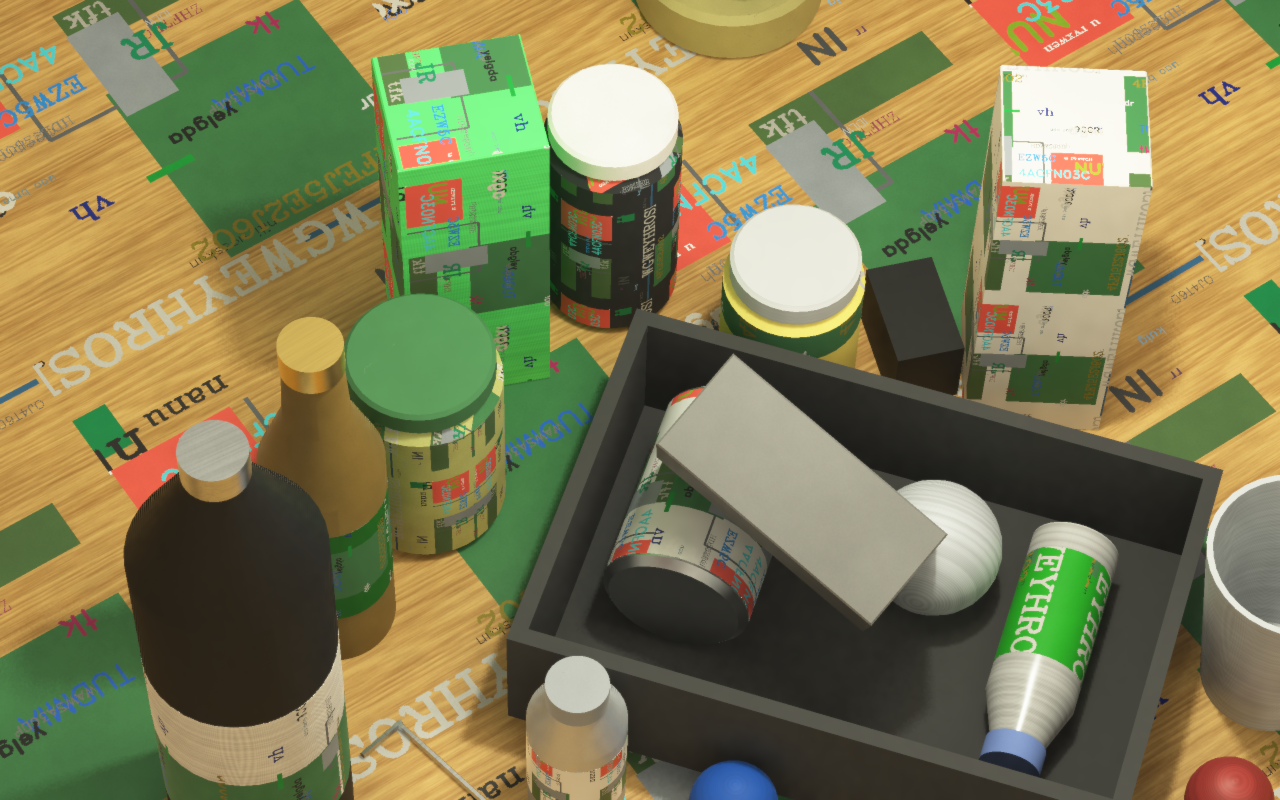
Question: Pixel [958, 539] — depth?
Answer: Approximately 1.79 m

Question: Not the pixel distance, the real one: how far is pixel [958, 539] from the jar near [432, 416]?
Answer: Approximately 0.26 m

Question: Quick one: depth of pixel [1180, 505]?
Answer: Approximately 1.83 m

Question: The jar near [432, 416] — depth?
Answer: Approximately 1.76 m

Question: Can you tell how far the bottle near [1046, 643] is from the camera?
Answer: Approximately 1.78 m

